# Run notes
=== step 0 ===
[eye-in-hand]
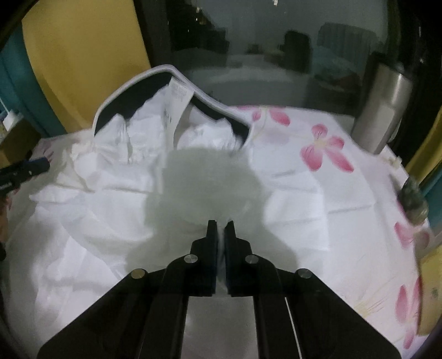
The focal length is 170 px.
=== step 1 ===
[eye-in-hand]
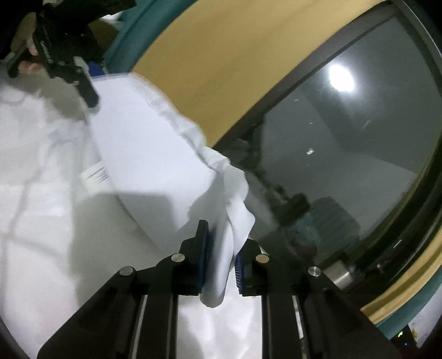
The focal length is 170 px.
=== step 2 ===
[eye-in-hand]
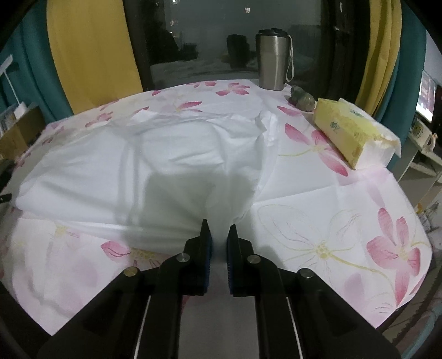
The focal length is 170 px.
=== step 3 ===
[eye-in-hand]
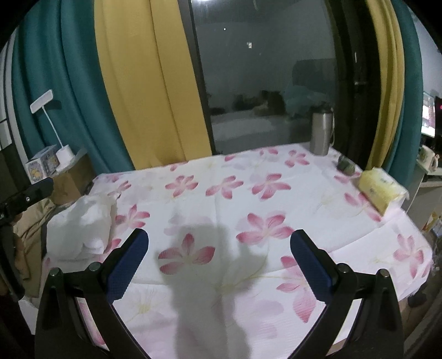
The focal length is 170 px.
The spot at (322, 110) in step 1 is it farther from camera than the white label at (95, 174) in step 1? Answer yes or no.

Yes.

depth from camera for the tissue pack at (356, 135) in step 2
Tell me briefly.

The depth is 0.152 m.

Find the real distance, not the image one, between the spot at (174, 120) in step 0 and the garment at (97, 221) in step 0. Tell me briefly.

About 0.148 m apart.

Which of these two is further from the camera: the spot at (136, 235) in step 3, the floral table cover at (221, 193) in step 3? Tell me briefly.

The floral table cover at (221, 193) in step 3 is farther.

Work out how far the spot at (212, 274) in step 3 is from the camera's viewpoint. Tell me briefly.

Roughly 0.252 m.

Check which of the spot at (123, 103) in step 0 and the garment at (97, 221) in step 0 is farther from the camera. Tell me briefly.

It's the spot at (123, 103) in step 0.

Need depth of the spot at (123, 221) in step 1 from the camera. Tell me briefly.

Approximately 0.173 m.

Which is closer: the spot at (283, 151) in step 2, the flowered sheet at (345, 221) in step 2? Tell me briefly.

The flowered sheet at (345, 221) in step 2 is closer.

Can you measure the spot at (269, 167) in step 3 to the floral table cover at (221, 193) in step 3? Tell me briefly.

Somewhere around 0.173 m.

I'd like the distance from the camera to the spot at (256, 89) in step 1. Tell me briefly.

Around 0.288 m.

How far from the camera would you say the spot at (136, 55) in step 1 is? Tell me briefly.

Somewhere near 0.309 m.

